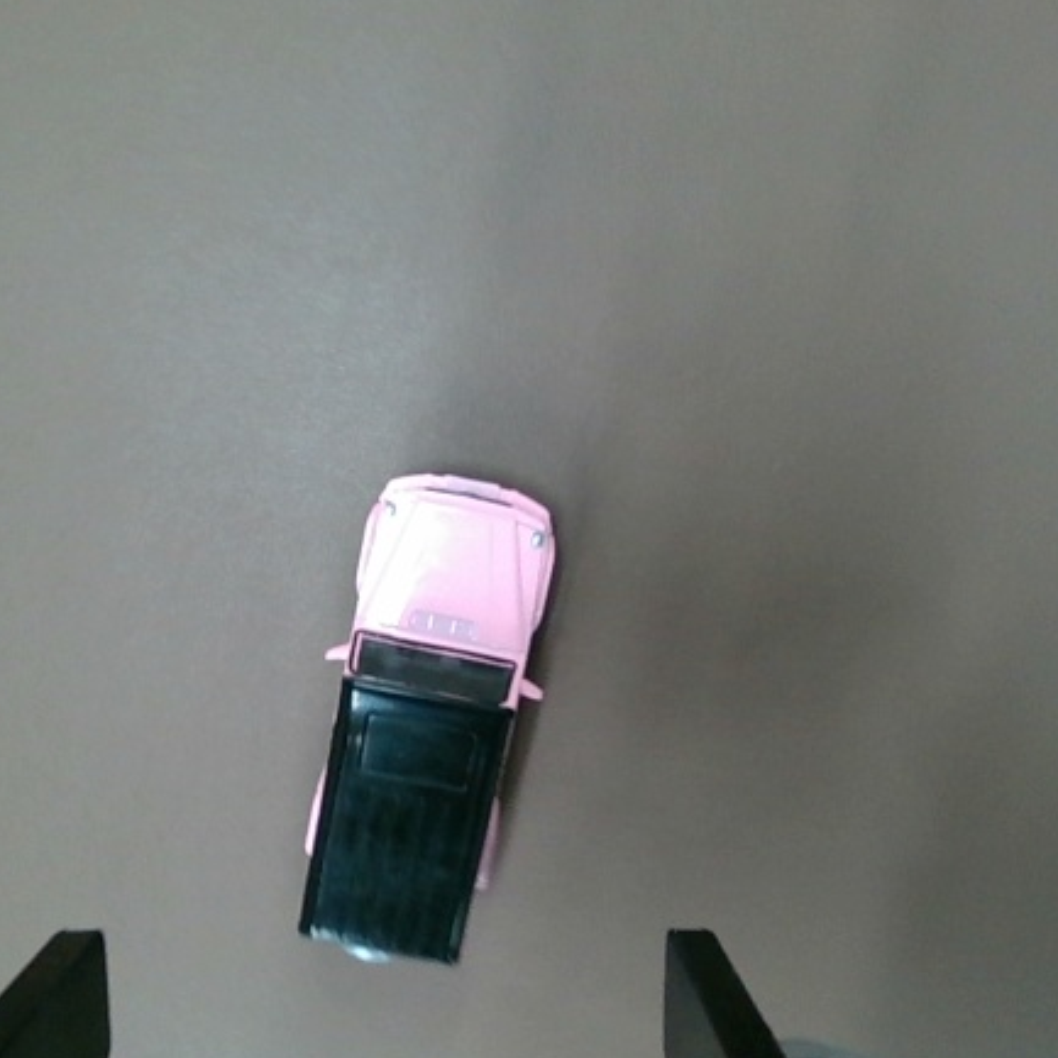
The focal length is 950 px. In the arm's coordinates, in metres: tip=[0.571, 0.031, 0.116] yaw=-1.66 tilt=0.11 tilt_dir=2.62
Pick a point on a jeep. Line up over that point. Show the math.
Jeep: at (421, 744)
Spot straight below the gripper: (420, 783)
Gap right in the image ≈ 0.000 m
Gap up in the image ≈ 0.010 m
Image right, in the arm's axes = (cos(yaw), sin(yaw)) = (cos(-1.66), sin(-1.66)) = (-0.089, -0.996)
Image up, in the arm's axes = (-sin(yaw), cos(yaw)) = (0.996, -0.089)
Move = gap right × image right + gap up × image up = 0.000 × (-0.089, -0.996) + 0.010 × (0.996, -0.089) = (0.010, -0.001) m
New position = tip + move = (0.571, 0.031) + (0.010, -0.001) = (0.581, 0.030) m
Distance to move = √(0.010² + (-0.001)²) = 0.010 m
Lined up to begin with (within 0.02 m)? 0.010 < 0.02, so yes
